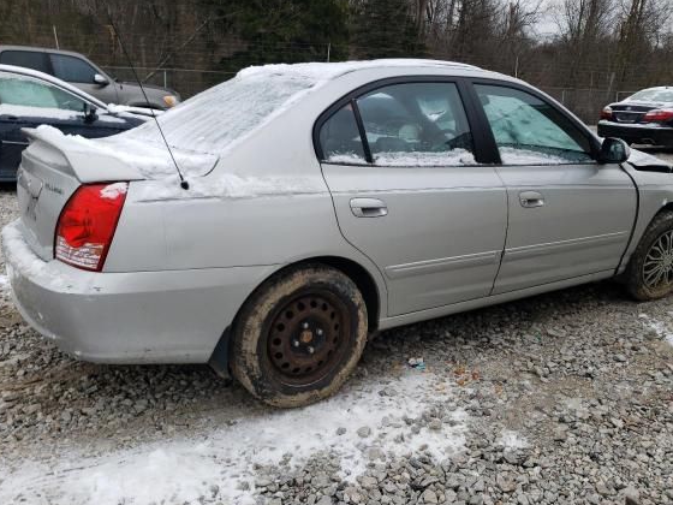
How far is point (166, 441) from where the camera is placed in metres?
2.60

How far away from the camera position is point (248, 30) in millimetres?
17510

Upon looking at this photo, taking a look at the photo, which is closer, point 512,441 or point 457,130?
point 512,441

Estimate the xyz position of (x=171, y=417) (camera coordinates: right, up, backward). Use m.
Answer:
(-0.77, -0.77, -2.79)

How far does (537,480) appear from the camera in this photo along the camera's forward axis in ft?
8.04

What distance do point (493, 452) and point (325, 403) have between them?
0.83 metres

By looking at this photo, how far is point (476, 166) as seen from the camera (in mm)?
3253

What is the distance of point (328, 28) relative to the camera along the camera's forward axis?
1822cm

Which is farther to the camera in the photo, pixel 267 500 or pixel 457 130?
pixel 457 130

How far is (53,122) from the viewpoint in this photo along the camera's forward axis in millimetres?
6954

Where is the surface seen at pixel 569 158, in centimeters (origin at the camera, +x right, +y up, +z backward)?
(147, 60, -371)

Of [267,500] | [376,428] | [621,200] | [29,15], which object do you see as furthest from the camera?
[29,15]

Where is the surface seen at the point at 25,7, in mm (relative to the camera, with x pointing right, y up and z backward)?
(-9662, 7613, -18533)

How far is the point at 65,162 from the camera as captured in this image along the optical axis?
2498 mm

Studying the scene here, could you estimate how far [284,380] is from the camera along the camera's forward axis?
280 centimetres

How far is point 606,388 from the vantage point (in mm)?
3158

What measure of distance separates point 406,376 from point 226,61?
53.3 ft

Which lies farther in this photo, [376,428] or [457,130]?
[457,130]

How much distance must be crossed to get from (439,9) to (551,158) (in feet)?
95.6

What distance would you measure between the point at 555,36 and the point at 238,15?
60.1 ft

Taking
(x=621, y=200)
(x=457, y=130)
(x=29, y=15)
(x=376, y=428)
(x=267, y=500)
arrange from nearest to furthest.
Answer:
(x=267, y=500) < (x=376, y=428) < (x=457, y=130) < (x=621, y=200) < (x=29, y=15)

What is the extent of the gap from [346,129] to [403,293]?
2.90 ft

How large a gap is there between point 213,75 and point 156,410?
615 inches
